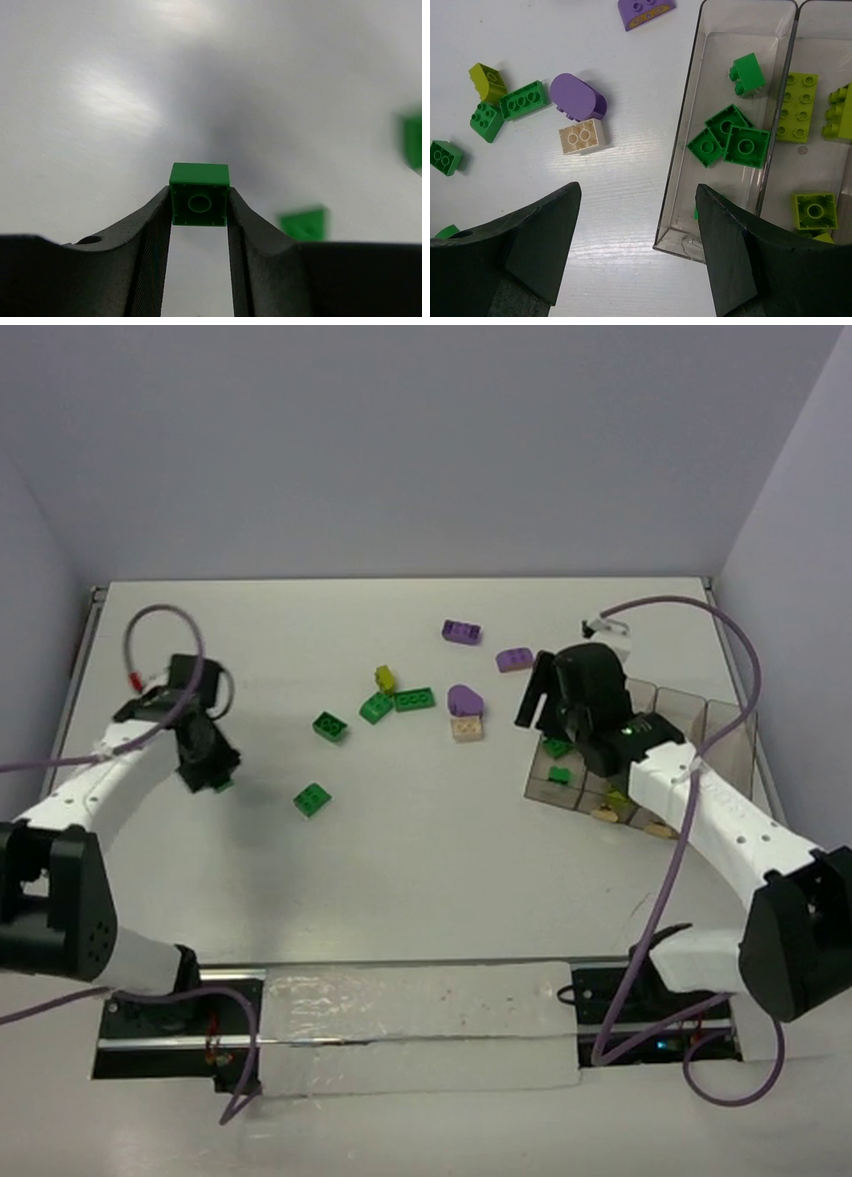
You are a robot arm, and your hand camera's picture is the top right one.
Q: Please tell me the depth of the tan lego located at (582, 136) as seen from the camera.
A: About 296 mm
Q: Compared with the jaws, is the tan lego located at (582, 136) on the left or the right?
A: Left
